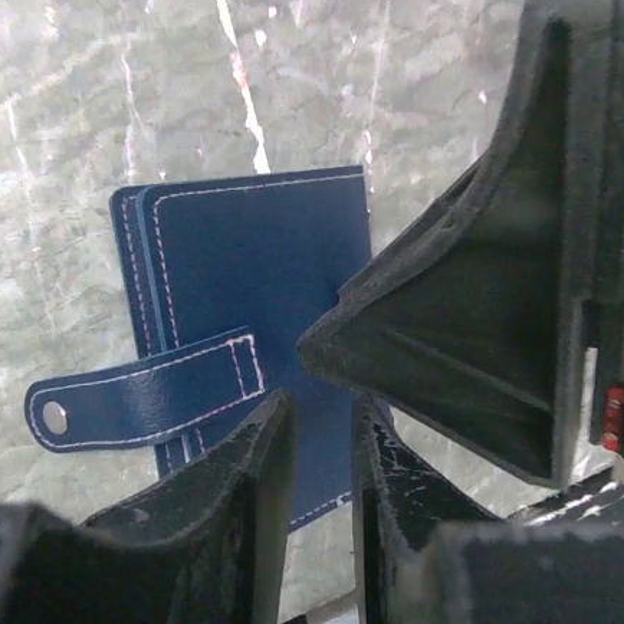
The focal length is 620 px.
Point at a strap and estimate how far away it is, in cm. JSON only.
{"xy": [118, 407], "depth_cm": 15.6}
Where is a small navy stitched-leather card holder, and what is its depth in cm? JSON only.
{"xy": [240, 249], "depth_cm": 17.1}
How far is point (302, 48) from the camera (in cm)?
19.5
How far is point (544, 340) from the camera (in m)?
0.125
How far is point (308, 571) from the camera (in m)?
0.225
